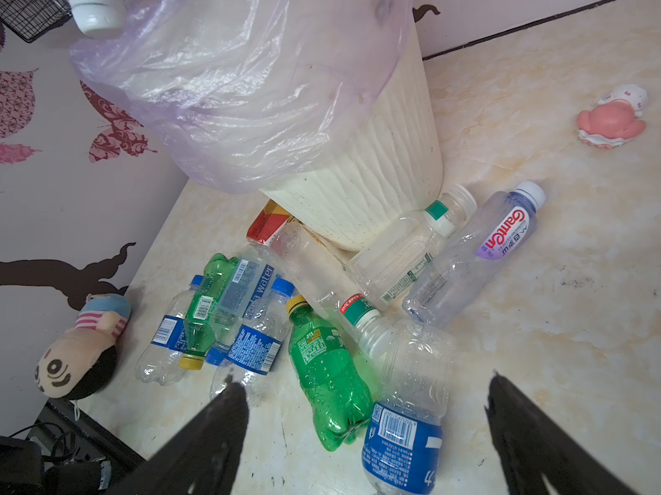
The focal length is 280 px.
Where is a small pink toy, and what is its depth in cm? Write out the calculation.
Pixel: (607, 124)
Endpoints: (601, 98), (630, 140)
Apparent size = sqrt((630 - 601)^2 + (140 - 98)^2) = 51 px
Actual size: about 5.6 cm
Depth = focal length * actual size / apparent size = 280 * 5.6 / 51 = 30.7 cm
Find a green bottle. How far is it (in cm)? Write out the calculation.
Pixel: (335, 389)
Endpoints: (298, 379), (352, 360)
Apparent size = sqrt((352 - 298)^2 + (379 - 360)^2) = 57 px
Actual size: about 5.8 cm
Depth = focal length * actual size / apparent size = 280 * 5.8 / 57 = 28.5 cm
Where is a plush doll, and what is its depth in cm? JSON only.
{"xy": [76, 365], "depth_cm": 46.7}
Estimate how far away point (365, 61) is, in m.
0.197
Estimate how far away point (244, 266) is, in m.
0.412
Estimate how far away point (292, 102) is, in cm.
18.4
